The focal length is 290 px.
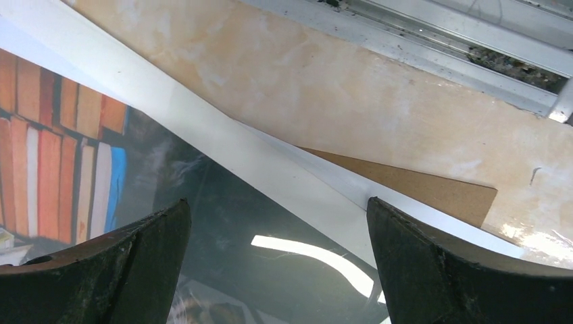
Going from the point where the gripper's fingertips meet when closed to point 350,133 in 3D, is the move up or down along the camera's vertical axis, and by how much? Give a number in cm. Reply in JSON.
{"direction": "up", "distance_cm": 3.5}

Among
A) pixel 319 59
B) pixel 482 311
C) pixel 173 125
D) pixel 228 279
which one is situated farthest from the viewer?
pixel 228 279

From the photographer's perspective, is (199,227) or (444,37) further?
(199,227)

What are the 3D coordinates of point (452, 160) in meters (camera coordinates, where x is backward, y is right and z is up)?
(-0.139, 0.079, 0.001)

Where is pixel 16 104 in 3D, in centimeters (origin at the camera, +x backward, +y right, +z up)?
(-16.5, -15.4, 3.4)

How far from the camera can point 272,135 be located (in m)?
0.148

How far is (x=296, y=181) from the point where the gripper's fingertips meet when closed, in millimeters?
15

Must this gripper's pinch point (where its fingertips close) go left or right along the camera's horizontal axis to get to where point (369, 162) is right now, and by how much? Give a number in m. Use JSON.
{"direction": "right", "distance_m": 0.045}

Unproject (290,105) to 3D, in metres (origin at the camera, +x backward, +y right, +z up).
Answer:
(-0.142, 0.002, 0.028)

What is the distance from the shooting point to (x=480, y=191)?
14.1 centimetres

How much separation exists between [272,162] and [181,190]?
57mm

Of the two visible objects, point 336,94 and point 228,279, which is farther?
point 228,279

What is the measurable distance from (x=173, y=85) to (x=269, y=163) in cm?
6.3

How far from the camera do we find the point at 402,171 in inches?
5.68

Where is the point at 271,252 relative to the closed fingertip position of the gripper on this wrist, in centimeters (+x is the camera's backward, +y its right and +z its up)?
(-2.2, -0.5, -3.1)

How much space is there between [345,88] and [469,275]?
0.093 metres

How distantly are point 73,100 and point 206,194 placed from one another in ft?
0.290

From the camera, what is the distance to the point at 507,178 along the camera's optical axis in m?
0.137

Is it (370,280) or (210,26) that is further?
(370,280)

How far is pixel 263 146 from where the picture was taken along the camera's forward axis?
5.95 inches

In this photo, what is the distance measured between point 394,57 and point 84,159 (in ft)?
0.586

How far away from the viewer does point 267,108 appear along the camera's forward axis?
14.4 centimetres

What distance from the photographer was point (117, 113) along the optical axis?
0.157 meters

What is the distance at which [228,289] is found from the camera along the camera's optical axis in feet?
0.609

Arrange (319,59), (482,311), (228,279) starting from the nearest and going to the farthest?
(482,311) < (319,59) < (228,279)

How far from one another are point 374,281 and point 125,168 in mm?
157

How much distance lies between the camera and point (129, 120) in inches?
6.20
